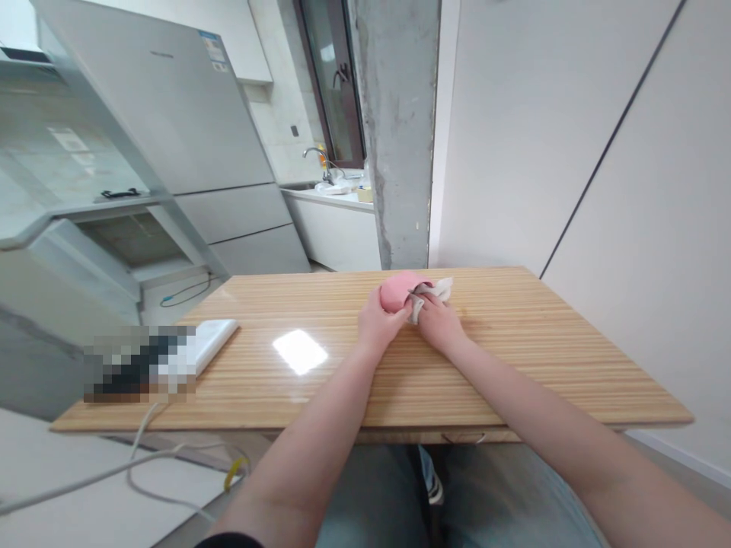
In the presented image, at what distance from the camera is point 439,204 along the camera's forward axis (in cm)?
74.8

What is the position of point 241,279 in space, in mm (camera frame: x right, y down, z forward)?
(-347, 20, 713)

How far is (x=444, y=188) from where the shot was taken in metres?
0.69

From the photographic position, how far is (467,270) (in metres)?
0.62

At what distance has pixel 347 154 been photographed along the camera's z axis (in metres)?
1.90

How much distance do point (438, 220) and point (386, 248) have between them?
29.7 centimetres

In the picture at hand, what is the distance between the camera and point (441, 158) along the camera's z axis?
646 millimetres

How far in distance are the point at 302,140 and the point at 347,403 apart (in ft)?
8.08

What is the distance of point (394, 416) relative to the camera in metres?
0.32

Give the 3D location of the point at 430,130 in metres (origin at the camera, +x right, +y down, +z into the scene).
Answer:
(0.164, -0.477, 0.566)

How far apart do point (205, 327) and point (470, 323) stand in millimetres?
543

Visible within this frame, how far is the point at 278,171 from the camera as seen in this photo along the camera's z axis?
2.51m

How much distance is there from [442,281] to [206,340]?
0.47 meters

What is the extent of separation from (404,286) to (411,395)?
0.691ft

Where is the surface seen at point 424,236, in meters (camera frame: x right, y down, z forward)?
(0.206, -0.169, 0.793)

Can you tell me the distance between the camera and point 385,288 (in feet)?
1.32

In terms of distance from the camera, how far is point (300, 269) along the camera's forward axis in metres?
1.90

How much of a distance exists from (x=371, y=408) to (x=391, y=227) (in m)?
0.76
